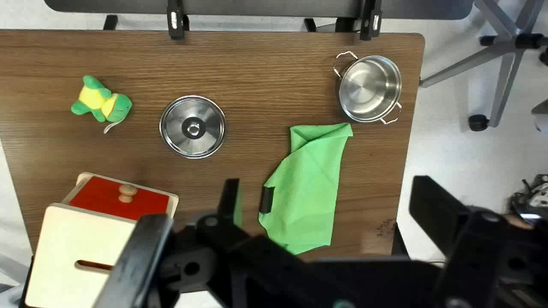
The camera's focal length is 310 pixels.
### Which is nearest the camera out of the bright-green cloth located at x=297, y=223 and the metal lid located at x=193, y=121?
The metal lid, I think.

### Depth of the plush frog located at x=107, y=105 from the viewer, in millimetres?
It's about 402 millimetres away.

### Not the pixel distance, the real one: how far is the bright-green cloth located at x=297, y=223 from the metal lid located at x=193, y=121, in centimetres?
Roughly 24.3 centimetres in a straight line.

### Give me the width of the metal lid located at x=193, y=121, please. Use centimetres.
Looks like 9.3 centimetres.

